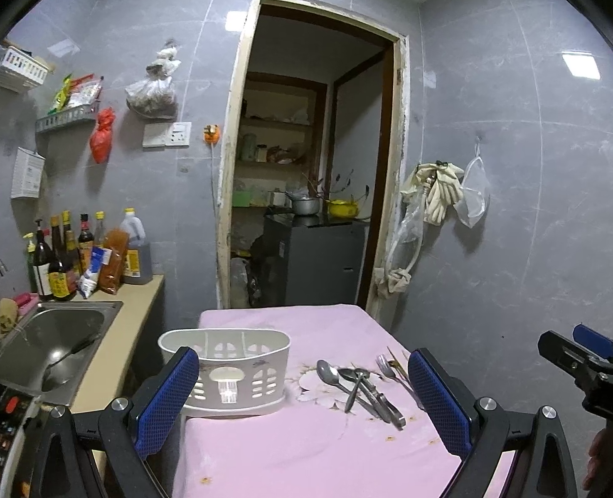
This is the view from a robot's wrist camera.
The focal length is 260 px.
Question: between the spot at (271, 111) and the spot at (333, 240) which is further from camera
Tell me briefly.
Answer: Looks like the spot at (271, 111).

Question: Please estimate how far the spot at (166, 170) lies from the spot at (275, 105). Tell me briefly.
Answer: About 1.66 meters, straight-line.

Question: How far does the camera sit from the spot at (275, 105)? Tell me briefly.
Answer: It's 2.04 meters away.

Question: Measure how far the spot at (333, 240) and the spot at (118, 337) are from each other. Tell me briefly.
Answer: Roughly 1.20 meters.

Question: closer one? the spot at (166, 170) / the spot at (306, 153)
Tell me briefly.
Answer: The spot at (166, 170) is the nearer one.

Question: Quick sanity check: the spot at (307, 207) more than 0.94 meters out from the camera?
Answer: yes

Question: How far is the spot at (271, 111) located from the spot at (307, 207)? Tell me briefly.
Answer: My estimate is 1.08 meters.

